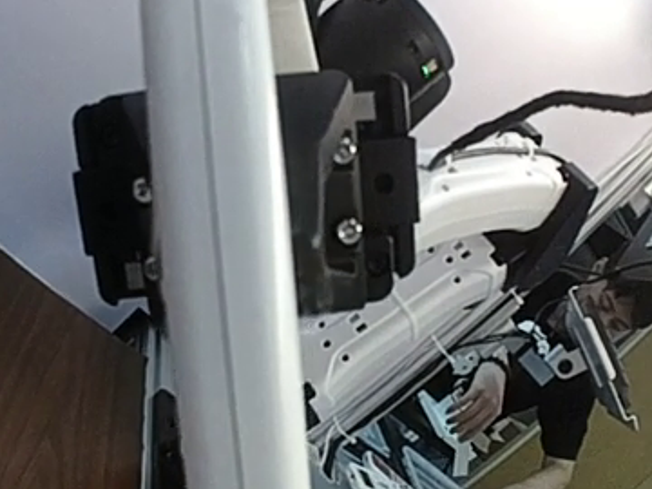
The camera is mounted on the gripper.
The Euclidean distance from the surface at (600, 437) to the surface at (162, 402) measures 254.1 cm.
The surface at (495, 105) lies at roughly 66.0 cm from the camera.
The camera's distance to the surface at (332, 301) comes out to 14.7 cm.
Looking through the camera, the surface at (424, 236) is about 35.3 cm away.
